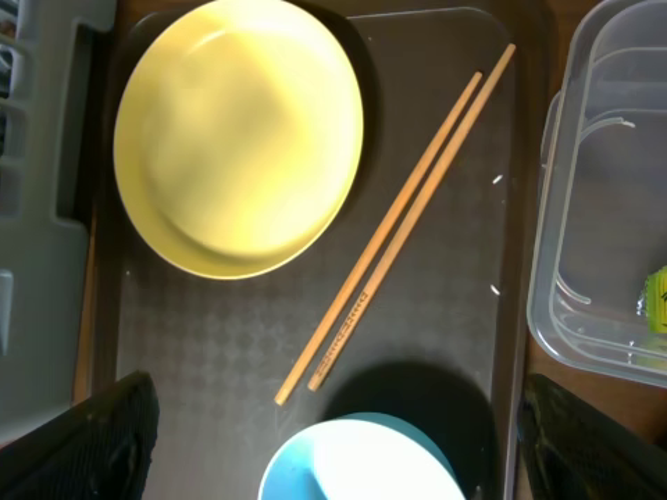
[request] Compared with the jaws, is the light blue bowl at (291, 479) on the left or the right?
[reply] Left.
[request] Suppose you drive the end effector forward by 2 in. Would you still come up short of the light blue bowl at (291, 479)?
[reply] Yep.
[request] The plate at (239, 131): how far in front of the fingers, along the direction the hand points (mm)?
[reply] Approximately 246 mm.
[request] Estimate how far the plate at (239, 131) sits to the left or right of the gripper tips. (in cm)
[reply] Left by 6.6 cm.
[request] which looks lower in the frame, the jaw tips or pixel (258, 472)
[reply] Pixel (258, 472).
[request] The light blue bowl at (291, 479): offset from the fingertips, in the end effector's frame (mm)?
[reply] Left by 25 mm, down by 169 mm, forward by 117 mm.
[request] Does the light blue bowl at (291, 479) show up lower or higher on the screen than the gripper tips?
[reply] Lower.
